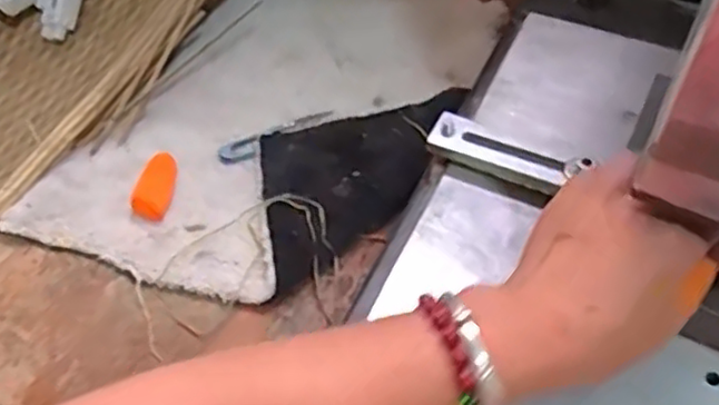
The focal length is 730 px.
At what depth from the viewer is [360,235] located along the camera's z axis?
0.534m

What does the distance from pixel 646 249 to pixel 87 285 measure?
376 millimetres

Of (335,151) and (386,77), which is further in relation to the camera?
(386,77)

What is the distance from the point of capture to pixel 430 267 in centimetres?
43.0

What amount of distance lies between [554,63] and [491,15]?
15.9 centimetres

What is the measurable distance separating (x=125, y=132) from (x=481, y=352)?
39.6cm

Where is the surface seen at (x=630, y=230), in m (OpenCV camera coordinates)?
(0.127, 0.013, 0.343)

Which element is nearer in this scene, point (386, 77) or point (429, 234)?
point (429, 234)

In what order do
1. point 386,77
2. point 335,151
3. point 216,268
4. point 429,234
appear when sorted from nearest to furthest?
1. point 429,234
2. point 216,268
3. point 335,151
4. point 386,77

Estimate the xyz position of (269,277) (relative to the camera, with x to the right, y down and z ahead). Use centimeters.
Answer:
(-6.2, 5.2, 50.5)

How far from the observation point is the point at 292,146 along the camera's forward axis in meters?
0.577

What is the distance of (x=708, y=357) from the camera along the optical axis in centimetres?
38.9

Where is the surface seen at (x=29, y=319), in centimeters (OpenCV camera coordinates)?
(-22.7, 8.1, 50.5)

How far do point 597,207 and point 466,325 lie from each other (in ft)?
0.304

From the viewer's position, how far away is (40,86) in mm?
852

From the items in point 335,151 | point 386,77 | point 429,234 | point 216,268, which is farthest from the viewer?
point 386,77

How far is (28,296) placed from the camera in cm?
51.8

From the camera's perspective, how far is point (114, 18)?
0.879m

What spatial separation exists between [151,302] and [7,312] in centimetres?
10.0

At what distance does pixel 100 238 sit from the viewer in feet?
1.779

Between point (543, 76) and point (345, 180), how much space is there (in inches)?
6.47

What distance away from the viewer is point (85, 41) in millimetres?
867

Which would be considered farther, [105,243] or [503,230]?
[105,243]
